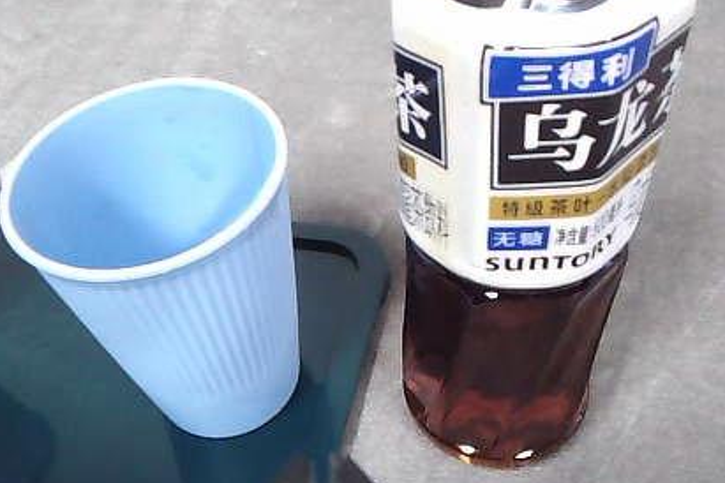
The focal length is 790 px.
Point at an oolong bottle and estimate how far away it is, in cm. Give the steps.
Location: (535, 171)
Edge pixels: (399, 169), (653, 169)
Apparent size = 653 - 399 = 254 px
Real size ~ 5.9 cm
Distance = focal length * real size / apparent size = 790 * 5.9 / 254 = 18.4 cm
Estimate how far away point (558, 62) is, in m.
0.15
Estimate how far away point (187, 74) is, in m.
0.45
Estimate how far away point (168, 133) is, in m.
0.27
